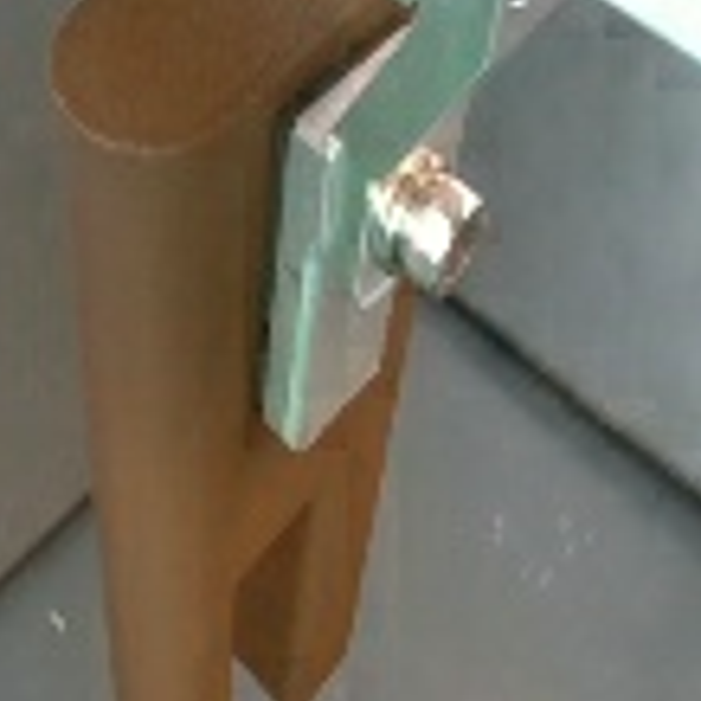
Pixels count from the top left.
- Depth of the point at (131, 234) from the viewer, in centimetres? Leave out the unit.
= 13.2
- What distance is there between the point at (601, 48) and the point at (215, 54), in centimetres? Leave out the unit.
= 30.5
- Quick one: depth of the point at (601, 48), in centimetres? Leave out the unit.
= 41.0
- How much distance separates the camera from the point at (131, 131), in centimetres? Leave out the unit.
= 12.4
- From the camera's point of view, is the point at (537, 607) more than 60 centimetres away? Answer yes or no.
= no
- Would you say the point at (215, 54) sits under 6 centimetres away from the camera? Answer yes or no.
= no
